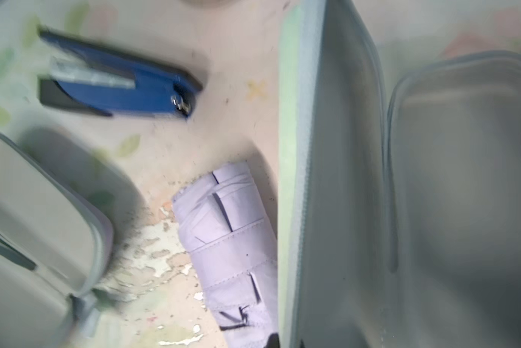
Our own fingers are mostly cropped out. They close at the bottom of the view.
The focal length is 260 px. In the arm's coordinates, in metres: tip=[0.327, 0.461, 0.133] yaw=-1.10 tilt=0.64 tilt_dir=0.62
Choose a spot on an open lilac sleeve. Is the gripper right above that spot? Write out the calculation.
Open lilac sleeve: at (26, 207)
Going straight down, the gripper lands at: (295, 290)
Offset right in the picture ≈ -0.246 m
Offset up in the picture ≈ 0.062 m
Picture right, in the arm's axes = (cos(yaw), sin(yaw)) = (cos(-1.10), sin(-1.10)) = (0.454, -0.891)
Picture up, in the arm's axes = (-sin(yaw), cos(yaw)) = (0.891, 0.454)
Move = offset right × picture right + offset up × picture up = -0.246 × (0.454, -0.891) + 0.062 × (0.891, 0.454) = (-0.056, 0.247) m
New position = tip + move = (0.327, 0.461) + (-0.056, 0.247) = (0.271, 0.708) m
Length of the move = √((-0.056)² + 0.247²) = 0.253 m
Lined up (within 0.02 m)? 0.253 ≥ 0.02, so no
